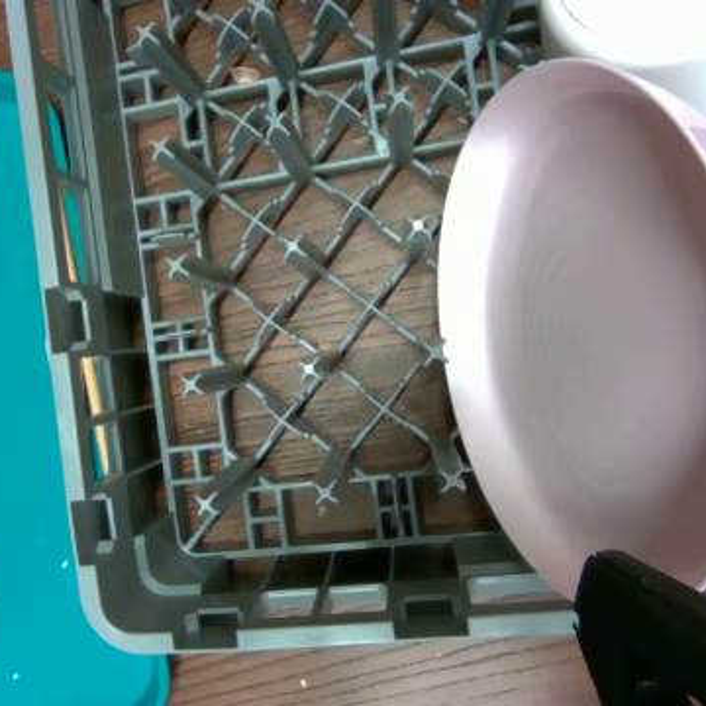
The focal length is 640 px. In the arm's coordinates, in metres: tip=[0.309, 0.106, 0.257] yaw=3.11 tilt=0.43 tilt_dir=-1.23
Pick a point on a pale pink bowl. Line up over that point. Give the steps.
Pale pink bowl: pixel (622, 320)
Going straight down, the gripper lands at: (360, 402)
Offset right in the image ≈ 0.094 m
Offset up in the image ≈ 0.043 m
Image right, in the arm's axes = (cos(yaw), sin(yaw)) = (cos(3.11), sin(3.11)) = (-1.000, 0.032)
Image up, in the arm's axes = (-sin(yaw), cos(yaw)) = (-0.032, -1.000)
Move = offset right × image right + offset up × image up = 0.094 × (-1.000, 0.032) + 0.043 × (-0.032, -1.000) = (-0.095, -0.040) m
Goal = tip + move = (0.309, 0.106) + (-0.095, -0.040) = (0.214, 0.066) m
Length of the move = √((-0.095)² + (-0.040)²) = 0.103 m
Lined up to begin with (within 0.02 m)? 0.103 ≥ 0.02, so no
